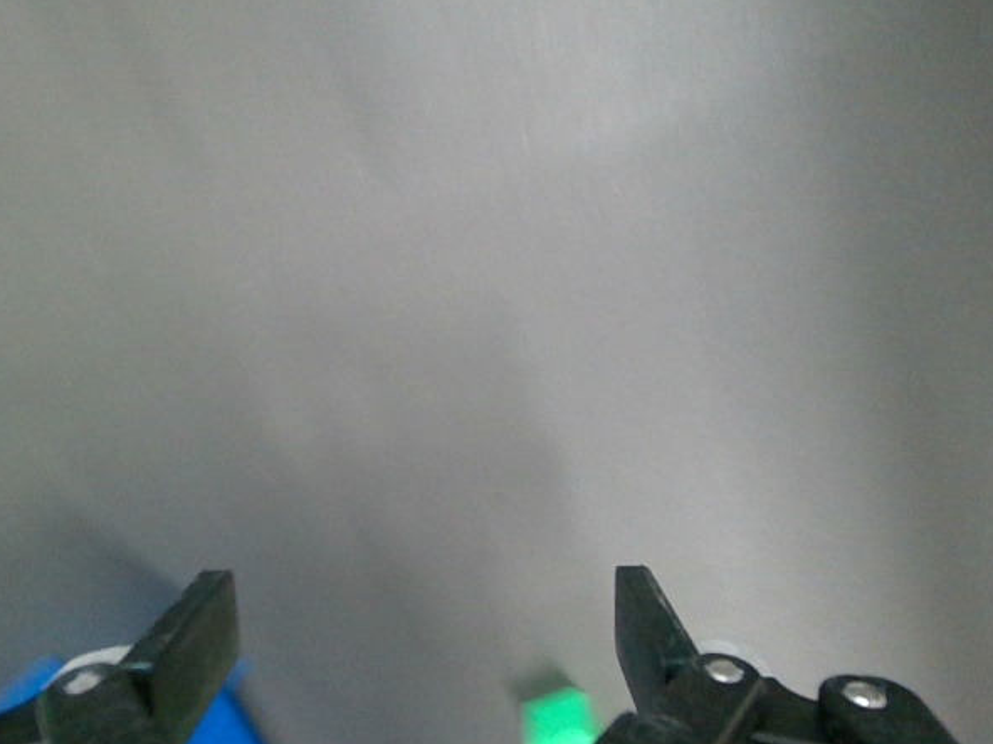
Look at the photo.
If I'm the end effector, what's the offset to the green cube at (551, 723) from my fingertips? (in millimeters)
Answer:
right 61 / down 176 / forward 217
